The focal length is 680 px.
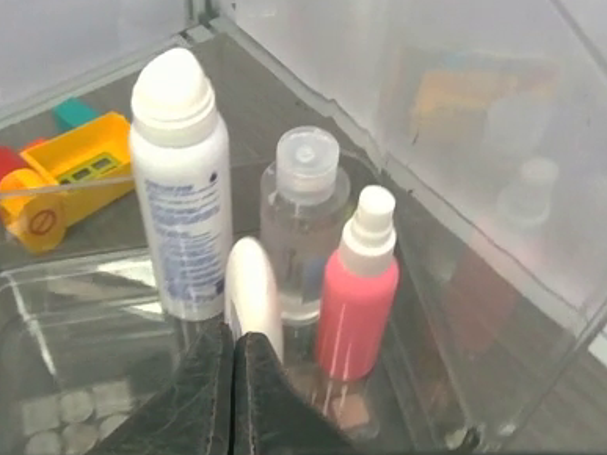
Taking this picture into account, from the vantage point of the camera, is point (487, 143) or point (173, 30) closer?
point (487, 143)

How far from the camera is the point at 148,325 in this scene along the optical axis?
1.320ft

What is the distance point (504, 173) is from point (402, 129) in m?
0.109

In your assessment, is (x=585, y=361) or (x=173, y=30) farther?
(x=173, y=30)

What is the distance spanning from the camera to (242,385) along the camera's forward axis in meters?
0.106

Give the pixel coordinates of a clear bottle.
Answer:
(305, 212)

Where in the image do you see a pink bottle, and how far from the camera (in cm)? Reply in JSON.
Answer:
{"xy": [358, 300], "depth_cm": 29.7}

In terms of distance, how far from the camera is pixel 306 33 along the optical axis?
0.656m

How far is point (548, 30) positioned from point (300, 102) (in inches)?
10.27

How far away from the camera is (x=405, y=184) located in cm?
60.4

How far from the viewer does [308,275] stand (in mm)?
331

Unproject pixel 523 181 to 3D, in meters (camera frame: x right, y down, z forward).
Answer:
(0.162, -0.034, 0.521)

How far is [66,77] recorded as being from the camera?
72.1 centimetres

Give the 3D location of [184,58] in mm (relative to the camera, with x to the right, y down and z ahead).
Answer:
(-47, -66, 265)

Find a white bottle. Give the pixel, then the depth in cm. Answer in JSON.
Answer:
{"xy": [178, 185], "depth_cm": 28.4}

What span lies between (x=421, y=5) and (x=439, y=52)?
1.48 inches

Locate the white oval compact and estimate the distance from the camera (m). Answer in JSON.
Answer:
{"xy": [253, 291], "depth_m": 0.276}

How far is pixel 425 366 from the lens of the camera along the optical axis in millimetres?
359

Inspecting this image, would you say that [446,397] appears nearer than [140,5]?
Yes

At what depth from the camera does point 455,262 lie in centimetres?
54.9

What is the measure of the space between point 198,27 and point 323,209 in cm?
51.4
